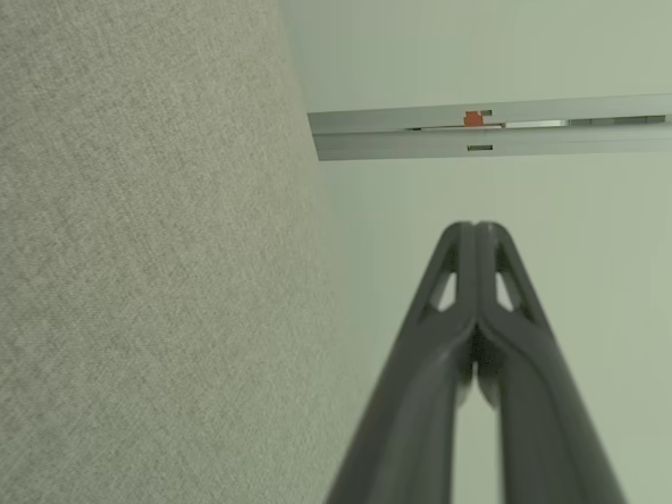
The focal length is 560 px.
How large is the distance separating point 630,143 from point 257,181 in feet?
1.824

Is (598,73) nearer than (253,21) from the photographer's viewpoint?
No

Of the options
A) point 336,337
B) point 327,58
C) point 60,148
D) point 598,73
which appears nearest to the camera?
point 60,148

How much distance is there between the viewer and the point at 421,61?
679mm

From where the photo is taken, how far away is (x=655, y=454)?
1006 mm

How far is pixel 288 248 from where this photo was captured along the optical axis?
37.7 cm

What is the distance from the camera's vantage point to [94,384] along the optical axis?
8.59 inches

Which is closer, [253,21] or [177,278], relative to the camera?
[177,278]

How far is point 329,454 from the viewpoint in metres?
0.445

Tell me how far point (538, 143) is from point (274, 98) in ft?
1.525

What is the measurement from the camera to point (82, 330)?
21.1cm

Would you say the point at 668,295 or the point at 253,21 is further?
the point at 668,295

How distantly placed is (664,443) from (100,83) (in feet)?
3.702

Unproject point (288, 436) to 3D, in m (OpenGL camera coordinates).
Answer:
(-0.027, -0.114, -0.368)

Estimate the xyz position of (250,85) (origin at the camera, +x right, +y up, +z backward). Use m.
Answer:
(-0.048, 0.095, -0.327)

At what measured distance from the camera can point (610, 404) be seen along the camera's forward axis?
953 millimetres

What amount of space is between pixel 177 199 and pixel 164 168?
16mm

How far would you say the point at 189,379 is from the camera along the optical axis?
0.268 metres

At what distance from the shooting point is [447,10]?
63.5 cm

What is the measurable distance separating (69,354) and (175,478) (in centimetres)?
8.3

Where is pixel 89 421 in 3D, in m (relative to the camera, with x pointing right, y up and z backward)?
(-0.083, -0.058, -0.216)

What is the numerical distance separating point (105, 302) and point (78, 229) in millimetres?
29

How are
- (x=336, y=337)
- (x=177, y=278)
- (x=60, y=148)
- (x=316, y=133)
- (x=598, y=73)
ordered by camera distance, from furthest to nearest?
(x=316, y=133)
(x=598, y=73)
(x=336, y=337)
(x=177, y=278)
(x=60, y=148)
